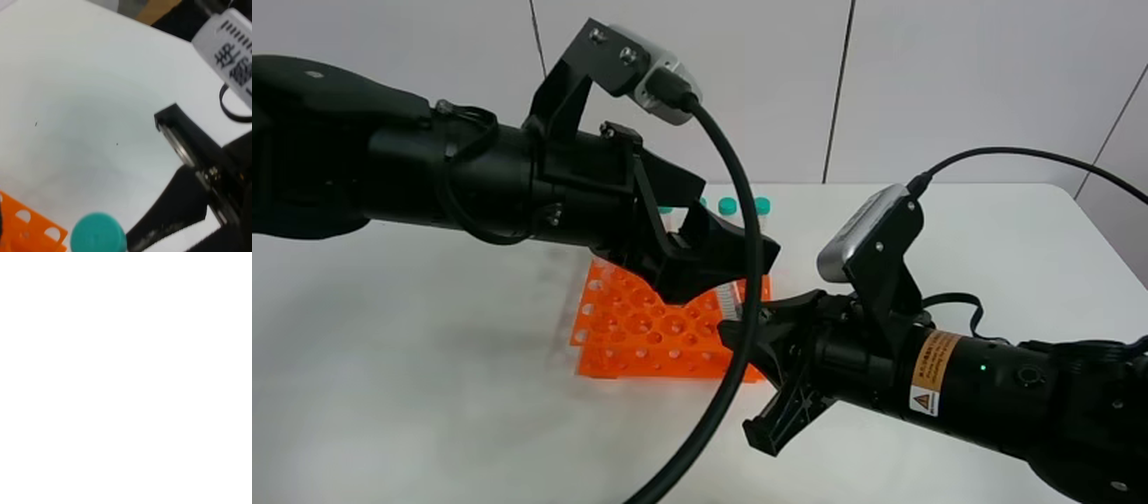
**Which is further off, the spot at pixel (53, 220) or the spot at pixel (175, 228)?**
The spot at pixel (53, 220).

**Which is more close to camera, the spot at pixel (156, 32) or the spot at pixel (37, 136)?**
The spot at pixel (37, 136).

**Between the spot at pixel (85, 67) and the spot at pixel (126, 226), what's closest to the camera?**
The spot at pixel (126, 226).

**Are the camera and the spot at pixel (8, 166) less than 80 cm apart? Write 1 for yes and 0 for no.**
1

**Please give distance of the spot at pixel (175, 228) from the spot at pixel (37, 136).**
About 25.6 cm.

